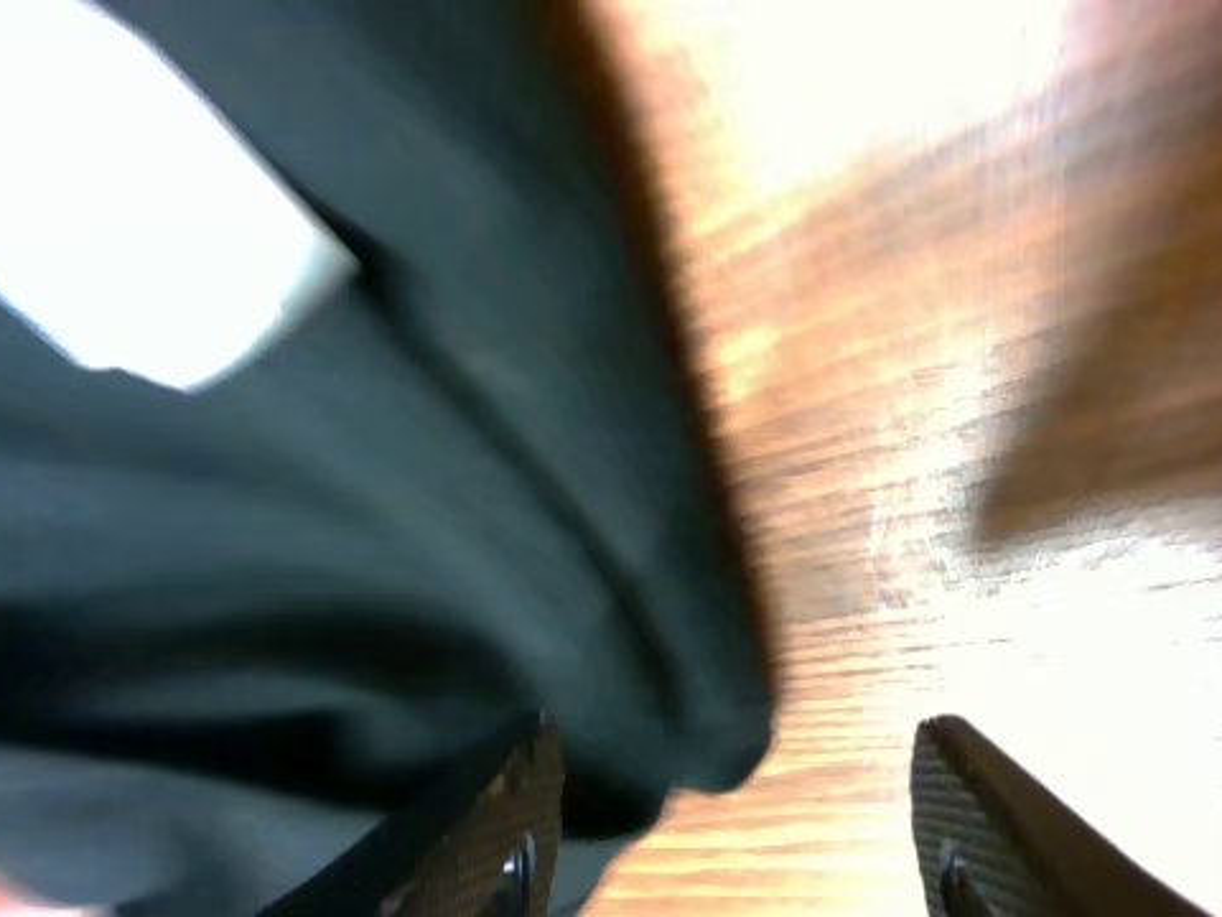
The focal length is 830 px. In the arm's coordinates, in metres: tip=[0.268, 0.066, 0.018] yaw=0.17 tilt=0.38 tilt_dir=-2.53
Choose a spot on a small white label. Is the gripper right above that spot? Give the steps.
Small white label: at (110, 212)
Where the gripper would land: (808, 582)
Gap right in the picture ≈ -0.089 m
Gap up in the picture ≈ 0.050 m
Picture right, in the arm's axes = (cos(yaw), sin(yaw)) = (cos(0.17), sin(0.17)) = (0.986, 0.169)
Picture up, in the arm's axes = (-sin(yaw), cos(yaw)) = (-0.169, 0.986)
Move = gap right · picture right + gap up · picture up = -0.089 · (0.986, 0.169) + 0.050 · (-0.169, 0.986) = (-0.096, 0.034) m
New position = tip + move = (0.268, 0.066) + (-0.096, 0.034) = (0.172, 0.100) m
Distance to move = √((-0.096)² + 0.034²) = 0.102 m
Lined up (within 0.02 m)? 0.102 ≥ 0.02, so no
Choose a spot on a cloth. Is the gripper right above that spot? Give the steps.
Cloth: at (365, 551)
Where the gripper would land: (808, 582)
Gap right in the picture ≈ -0.070 m
Gap up in the picture ≈ -0.005 m (measured parallel to the ground, though from here the point appears above the landing spot)
Picture right, in the arm's axes = (cos(yaw), sin(yaw)) = (cos(0.17), sin(0.17)) = (0.986, 0.169)
Picture up, in the arm's axes = (-sin(yaw), cos(yaw)) = (-0.169, 0.986)
Move = gap right · picture right + gap up · picture up = -0.070 · (0.986, 0.169) + (-0.005) · (-0.169, 0.986) = (-0.068, -0.017) m
New position = tip + move = (0.268, 0.066) + (-0.068, -0.017) = (0.200, 0.049) m
Distance to move = √((-0.068)² + (-0.017)²) = 0.070 m
Lined up (within 0.02 m)? 0.070 ≥ 0.02, so no
